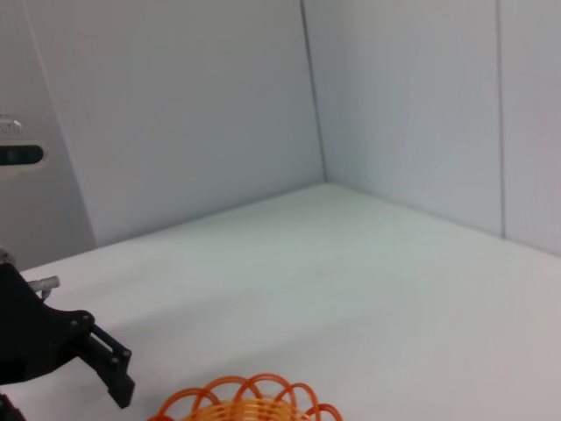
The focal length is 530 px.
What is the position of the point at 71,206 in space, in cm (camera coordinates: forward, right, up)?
(79.7, -32.0, 0.8)

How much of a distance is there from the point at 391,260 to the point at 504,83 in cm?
21.2

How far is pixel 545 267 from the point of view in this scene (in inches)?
20.06

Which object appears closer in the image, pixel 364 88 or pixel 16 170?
pixel 16 170

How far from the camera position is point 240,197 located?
87.4cm

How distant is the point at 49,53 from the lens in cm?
71.8

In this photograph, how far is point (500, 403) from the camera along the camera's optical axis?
34.6cm

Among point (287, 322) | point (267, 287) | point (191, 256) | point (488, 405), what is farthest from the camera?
point (191, 256)

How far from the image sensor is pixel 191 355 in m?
0.465

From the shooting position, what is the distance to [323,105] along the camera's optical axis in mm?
870

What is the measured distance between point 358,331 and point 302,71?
0.525m

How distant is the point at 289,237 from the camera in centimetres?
70.2

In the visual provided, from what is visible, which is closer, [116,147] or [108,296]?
[108,296]

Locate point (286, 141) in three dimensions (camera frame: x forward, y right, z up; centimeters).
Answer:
(88.2, 0.0, 11.7)

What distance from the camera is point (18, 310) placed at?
0.356 m

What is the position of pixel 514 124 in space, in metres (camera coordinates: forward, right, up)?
(0.530, 0.225, 0.086)

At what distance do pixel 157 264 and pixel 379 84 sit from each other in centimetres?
37.9

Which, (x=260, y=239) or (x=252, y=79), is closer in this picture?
(x=260, y=239)

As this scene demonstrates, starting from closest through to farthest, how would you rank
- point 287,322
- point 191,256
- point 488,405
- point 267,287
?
point 488,405 → point 287,322 → point 267,287 → point 191,256

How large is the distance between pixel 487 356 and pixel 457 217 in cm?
27.7

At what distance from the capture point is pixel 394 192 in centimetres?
75.3

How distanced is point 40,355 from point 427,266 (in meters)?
0.373

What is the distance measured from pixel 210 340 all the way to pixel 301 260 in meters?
0.177
